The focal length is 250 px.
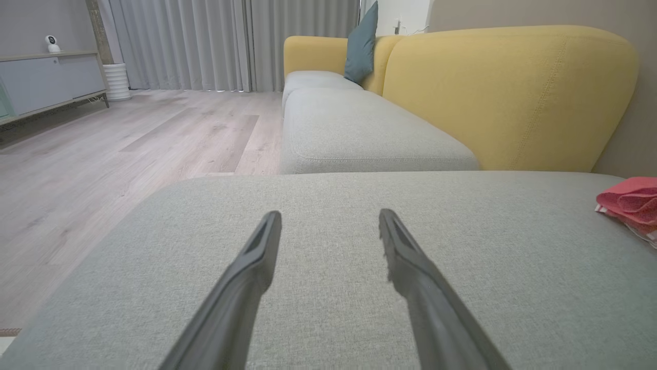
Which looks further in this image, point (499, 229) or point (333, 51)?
point (333, 51)

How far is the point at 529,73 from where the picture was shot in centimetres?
60.4

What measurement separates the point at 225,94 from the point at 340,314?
3582 millimetres

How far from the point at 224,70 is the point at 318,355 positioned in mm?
3878

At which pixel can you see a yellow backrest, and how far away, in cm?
(513, 87), 64.9 cm

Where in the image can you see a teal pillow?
[362, 43]

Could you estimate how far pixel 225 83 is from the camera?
11.197 feet

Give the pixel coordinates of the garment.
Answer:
(628, 203)

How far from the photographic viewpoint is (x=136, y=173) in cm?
123.3

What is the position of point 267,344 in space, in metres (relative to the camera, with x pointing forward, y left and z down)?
(0.198, 0.049, 0.118)

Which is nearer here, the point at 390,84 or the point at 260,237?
the point at 260,237

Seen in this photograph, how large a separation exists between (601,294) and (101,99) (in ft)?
12.537

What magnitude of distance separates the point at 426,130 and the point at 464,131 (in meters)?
0.142

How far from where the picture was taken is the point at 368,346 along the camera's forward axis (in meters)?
0.200

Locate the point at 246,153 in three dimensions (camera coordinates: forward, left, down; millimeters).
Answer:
(1506, 493, -255)

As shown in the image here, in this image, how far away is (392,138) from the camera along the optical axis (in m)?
0.722

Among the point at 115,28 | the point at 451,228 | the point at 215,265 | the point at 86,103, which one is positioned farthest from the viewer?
the point at 115,28

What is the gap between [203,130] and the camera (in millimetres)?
1881

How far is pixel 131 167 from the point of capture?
1.290 meters

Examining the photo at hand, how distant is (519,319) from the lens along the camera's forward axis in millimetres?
220
